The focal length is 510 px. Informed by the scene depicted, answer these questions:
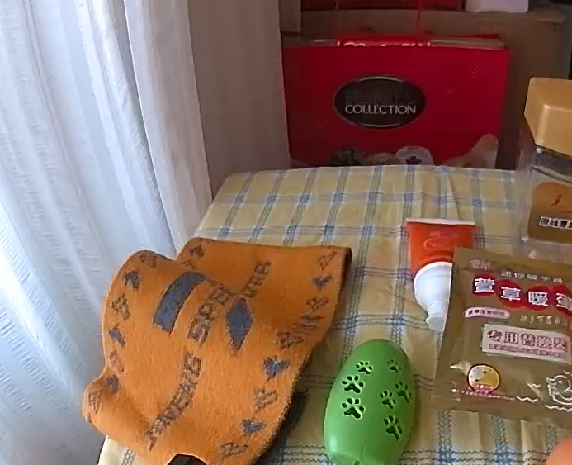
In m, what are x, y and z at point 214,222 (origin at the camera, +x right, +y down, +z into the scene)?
(-0.061, -0.009, 0.433)

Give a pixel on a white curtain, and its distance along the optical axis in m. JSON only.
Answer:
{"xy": [17, 72], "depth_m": 0.323}

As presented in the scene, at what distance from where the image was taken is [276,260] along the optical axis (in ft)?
1.180

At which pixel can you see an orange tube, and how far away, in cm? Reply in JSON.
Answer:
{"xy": [438, 270], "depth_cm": 29.8}

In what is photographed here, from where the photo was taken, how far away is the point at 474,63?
0.587 meters

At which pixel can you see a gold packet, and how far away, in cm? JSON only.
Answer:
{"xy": [521, 340], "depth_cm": 23.9}

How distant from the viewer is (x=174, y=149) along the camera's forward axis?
414 mm

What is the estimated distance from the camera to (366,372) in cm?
24.8

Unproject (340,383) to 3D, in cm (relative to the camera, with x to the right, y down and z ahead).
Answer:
(2.6, 7.5, 24.7)

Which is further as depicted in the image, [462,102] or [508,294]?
[462,102]

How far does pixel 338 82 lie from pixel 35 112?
403 mm

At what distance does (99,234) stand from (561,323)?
366mm

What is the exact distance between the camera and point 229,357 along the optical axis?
0.851 feet

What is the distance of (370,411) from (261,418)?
0.185ft

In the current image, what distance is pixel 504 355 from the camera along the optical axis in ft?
0.769

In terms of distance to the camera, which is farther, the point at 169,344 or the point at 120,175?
the point at 120,175

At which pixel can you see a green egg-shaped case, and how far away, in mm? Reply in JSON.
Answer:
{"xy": [370, 406], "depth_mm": 232}

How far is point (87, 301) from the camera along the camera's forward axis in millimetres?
465

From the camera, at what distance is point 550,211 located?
301 mm

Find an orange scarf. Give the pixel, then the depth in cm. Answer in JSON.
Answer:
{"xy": [207, 353], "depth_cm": 26.5}

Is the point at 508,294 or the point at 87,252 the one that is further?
the point at 87,252

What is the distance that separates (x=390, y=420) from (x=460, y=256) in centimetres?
12.2
